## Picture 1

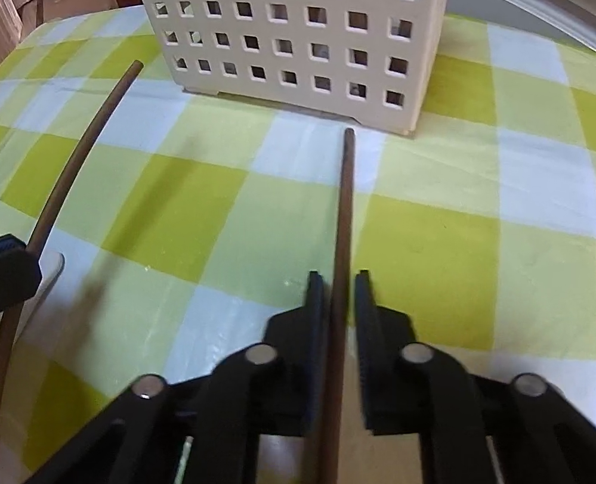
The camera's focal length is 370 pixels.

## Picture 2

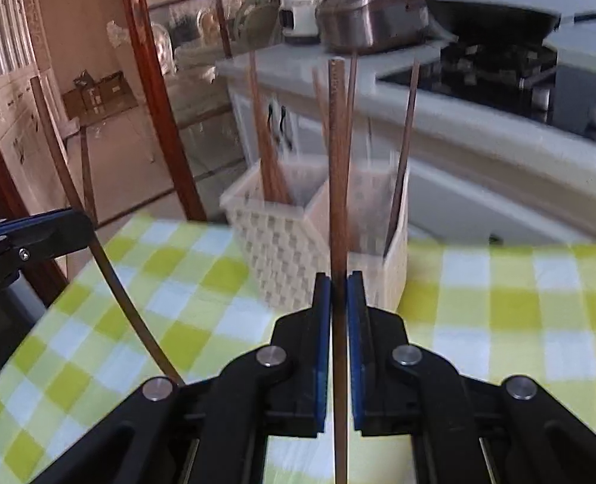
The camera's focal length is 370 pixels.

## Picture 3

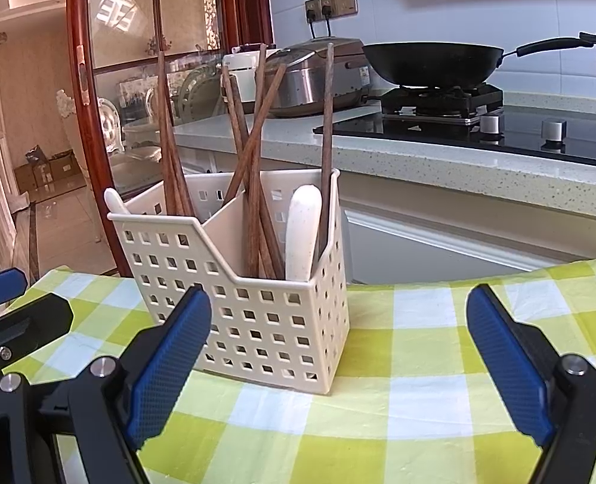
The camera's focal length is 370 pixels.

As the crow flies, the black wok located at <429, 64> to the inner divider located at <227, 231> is 21.3 inches.
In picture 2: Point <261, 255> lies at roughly 13.5 inches from the camera.
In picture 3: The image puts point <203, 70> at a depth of 56.5 inches.
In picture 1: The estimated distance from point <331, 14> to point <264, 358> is 4.7 inches.
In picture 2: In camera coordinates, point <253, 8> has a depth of 52.4 inches.
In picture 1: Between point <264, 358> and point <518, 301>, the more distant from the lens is point <518, 301>.
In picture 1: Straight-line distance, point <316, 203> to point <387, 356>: 3.3 inches.
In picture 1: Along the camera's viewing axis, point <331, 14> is 4.7 inches out.
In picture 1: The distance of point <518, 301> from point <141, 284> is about 5.9 inches.
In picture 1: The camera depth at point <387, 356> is 3.3 inches.
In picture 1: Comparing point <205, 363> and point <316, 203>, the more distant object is point <316, 203>.
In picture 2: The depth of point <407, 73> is 27.3 inches.
